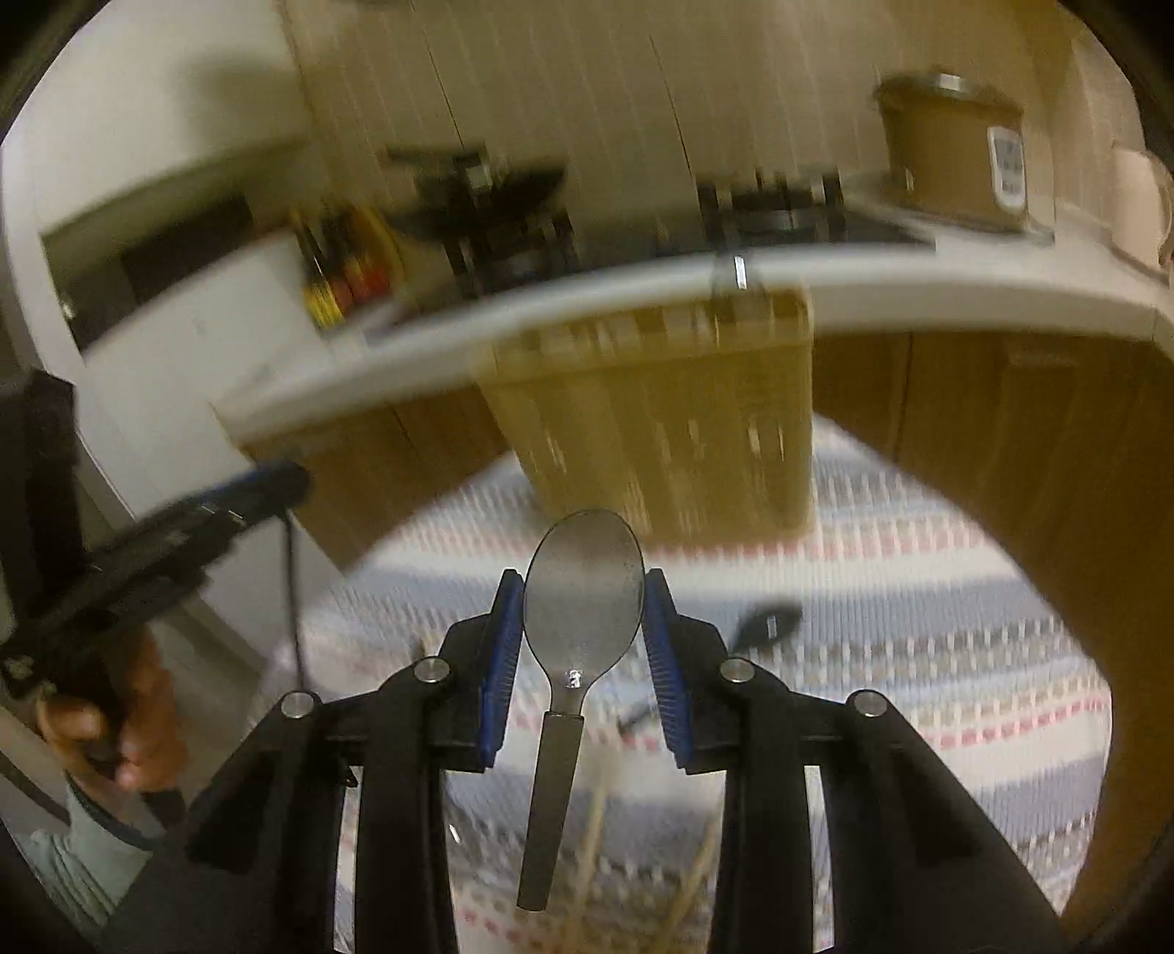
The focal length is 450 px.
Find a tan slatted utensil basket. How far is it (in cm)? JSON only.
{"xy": [670, 415], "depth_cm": 21.8}
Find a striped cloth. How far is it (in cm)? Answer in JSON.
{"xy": [919, 610], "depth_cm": 19.4}
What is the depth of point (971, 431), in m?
0.368
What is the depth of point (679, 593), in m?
0.267
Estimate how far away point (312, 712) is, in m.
0.064
